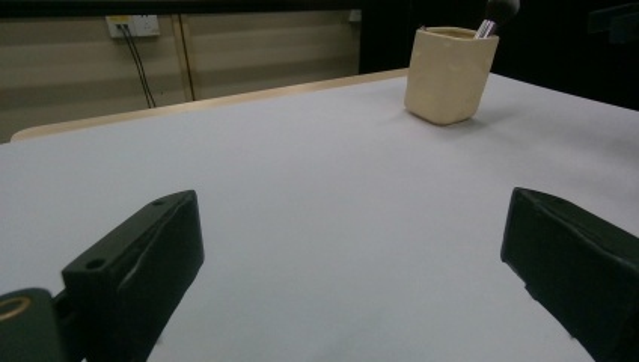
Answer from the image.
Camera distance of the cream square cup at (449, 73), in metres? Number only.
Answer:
0.388
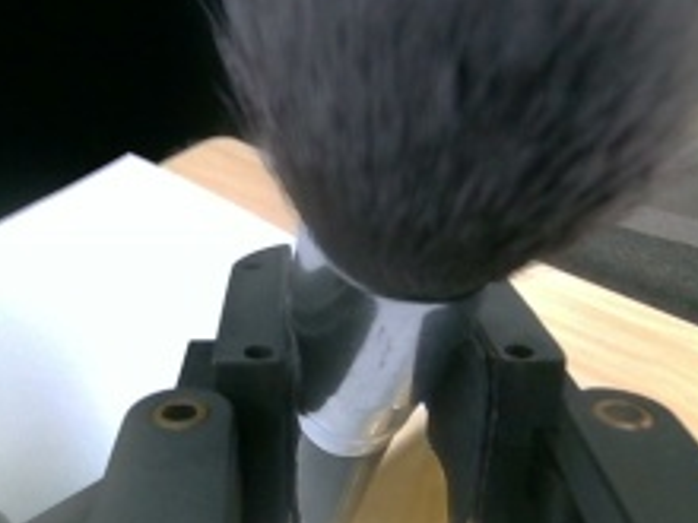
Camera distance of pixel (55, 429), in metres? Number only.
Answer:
0.377
